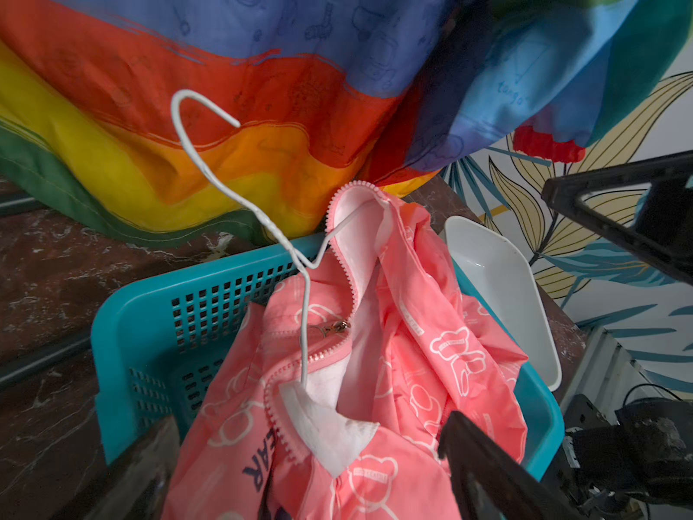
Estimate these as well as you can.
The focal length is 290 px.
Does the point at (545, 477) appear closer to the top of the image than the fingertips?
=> no
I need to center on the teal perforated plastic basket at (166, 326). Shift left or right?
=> left
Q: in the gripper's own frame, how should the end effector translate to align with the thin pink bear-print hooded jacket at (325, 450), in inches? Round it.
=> 0 inches to the right, then 2 inches down
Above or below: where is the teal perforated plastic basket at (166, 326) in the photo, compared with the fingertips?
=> above
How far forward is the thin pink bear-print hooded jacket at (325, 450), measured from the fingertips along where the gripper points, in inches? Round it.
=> 1 inch
